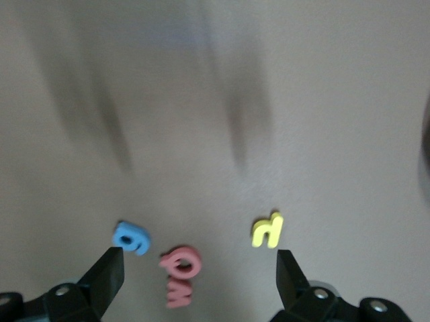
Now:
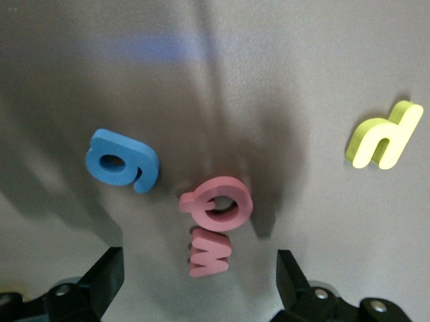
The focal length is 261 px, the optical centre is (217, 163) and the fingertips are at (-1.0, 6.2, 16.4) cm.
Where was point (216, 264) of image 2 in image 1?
[183, 299]
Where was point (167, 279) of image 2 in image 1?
[152, 309]
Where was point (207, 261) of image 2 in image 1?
[177, 297]
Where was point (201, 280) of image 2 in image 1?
[173, 311]
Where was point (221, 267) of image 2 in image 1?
[186, 301]
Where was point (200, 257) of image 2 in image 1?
[172, 294]
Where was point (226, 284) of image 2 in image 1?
[189, 313]
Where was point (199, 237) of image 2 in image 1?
[171, 281]
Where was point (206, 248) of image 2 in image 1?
[176, 289]
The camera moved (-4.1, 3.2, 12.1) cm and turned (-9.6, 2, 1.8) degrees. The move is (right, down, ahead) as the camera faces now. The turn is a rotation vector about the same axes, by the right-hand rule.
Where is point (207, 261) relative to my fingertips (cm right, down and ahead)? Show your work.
Match in image 1: (177, 297)
Lens distortion: small
With the camera's turn undone = (177, 297) rotated by (9.6, -2, -1.8) degrees = (174, 247)
Disparity in x = 174 - 207 = -33 px
Pixels from centre = 174 - 217 = -43 px
Depth = (focal length · move right - pixels from centre · move ahead) / disparity = (261 · (-4.1) - (-43) · 12.1) / (-33) = (-1070.1 - (-520.3)) / (-33) = -549.8 / (-33) = 16.7 cm
Right of the camera = (x - centre x) · depth / focal length = (207 - 217) · 16.7 / 261 = -0.6 cm
Down from the camera = (y - centre y) · depth / focal length = (261 - 163) · 16.7 / 261 = 6.3 cm
Offset = (right, down, depth) - fingertips = (-0.6, 6.3, 16.7) - (-1.0, 6.2, 16.4) = (0.4, 0.1, 0.3) cm
Between the fingers? yes
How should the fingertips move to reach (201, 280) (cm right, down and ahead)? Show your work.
Match in image 1: (173, 311)
Lens distortion: small
With the camera's turn undone = (173, 311) rotated by (9.6, -2, -1.8) degrees = (171, 260)
Disparity in x = 171 - 201 = -30 px
Pixels from centre = 171 - 217 = -46 px
Depth = (focal length · move right - pixels from centre · move ahead) / disparity = (261 · (-4.1) - (-46) · 12.1) / (-30) = (-1070.1 - (-556.6)) / (-30) = -513.5 / (-30) = 17.1 cm
Right of the camera = (x - centre x) · depth / focal length = (201 - 217) · 17.1 / 261 = -1.0 cm
Down from the camera = (y - centre y) · depth / focal length = (280 - 163) · 17.1 / 261 = 7.7 cm
Offset = (right, down, depth) - fingertips = (-1.0, 7.7, 17.1) - (-1.0, 6.2, 16.4) = (0.0, 1.5, 0.7) cm
Between the fingers? maybe
